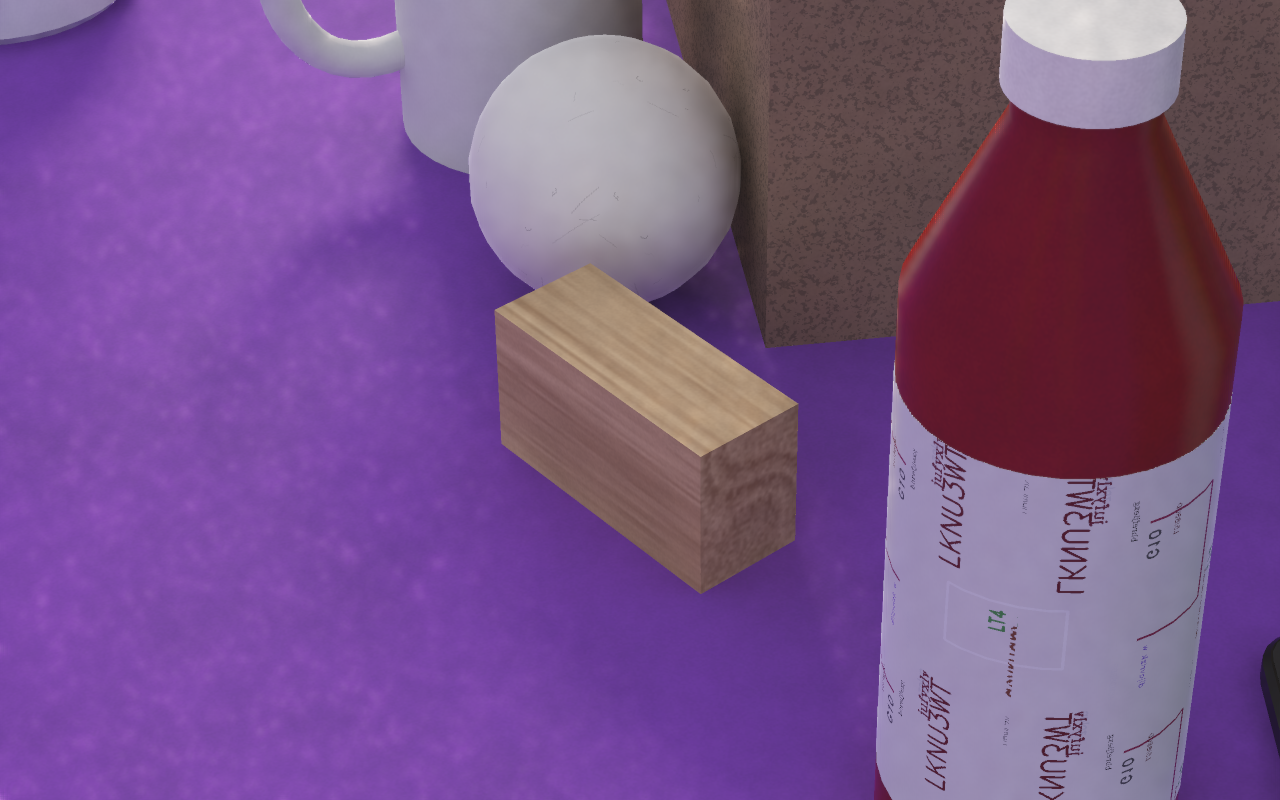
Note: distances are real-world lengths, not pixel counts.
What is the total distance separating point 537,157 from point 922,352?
0.20 m

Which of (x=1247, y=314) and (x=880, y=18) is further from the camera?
(x=1247, y=314)

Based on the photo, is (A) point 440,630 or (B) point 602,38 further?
(B) point 602,38

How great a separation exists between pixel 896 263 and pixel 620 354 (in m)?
0.09

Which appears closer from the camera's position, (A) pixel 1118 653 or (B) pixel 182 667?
(A) pixel 1118 653

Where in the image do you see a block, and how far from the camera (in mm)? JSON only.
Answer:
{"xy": [648, 426], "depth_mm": 652}

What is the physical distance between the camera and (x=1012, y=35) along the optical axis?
49.4cm

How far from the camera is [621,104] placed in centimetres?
70.7

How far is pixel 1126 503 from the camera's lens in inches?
20.62

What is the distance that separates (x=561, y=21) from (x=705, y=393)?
5.96 inches

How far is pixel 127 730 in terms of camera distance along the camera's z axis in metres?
0.63

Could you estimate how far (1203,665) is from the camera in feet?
2.11

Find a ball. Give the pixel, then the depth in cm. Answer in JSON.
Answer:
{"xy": [605, 166], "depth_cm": 70.4}

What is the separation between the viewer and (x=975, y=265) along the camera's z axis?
1.680ft

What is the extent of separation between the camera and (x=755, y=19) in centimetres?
70.2

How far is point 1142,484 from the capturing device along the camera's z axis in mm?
522

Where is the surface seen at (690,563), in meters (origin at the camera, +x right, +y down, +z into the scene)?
(0.011, 0.036, 0.662)

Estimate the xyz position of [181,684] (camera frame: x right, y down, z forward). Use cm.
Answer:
(-9.8, 6.1, 64.3)

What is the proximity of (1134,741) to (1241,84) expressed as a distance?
206 millimetres
